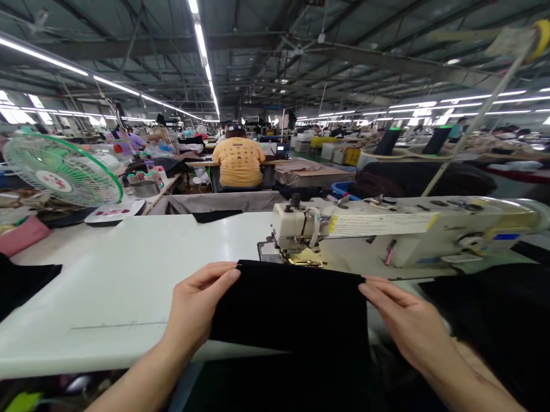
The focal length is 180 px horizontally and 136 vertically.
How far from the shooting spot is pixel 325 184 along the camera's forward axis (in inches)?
63.89

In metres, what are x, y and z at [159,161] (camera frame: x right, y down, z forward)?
(-0.891, -0.454, 1.274)

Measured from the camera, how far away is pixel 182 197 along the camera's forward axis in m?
1.006

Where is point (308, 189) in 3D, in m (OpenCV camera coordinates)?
(0.216, -0.142, 1.217)

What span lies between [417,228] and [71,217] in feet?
3.855

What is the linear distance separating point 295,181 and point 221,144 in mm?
777

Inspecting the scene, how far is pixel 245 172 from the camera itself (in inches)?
60.31

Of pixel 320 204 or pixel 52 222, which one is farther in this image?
pixel 52 222

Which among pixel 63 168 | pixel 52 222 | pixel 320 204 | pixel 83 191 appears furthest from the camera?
pixel 52 222

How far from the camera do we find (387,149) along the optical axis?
629mm

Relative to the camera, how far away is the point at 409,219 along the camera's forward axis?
1.262 feet

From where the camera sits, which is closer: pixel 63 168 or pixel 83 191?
pixel 63 168

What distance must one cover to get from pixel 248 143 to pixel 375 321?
1.595 meters

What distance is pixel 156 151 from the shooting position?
2112 mm

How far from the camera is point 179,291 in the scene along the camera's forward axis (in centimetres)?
22.1

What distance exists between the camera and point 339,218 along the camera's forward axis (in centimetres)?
35.6

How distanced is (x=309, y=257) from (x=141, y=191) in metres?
1.021

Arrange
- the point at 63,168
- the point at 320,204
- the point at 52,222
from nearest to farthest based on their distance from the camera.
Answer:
1. the point at 320,204
2. the point at 63,168
3. the point at 52,222

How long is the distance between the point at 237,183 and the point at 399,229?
54.39 inches

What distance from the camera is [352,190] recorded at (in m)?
1.368

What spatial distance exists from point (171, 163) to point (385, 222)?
4.869 ft

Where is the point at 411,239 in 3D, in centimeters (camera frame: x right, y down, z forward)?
(31.0, 10.2, 44.9)
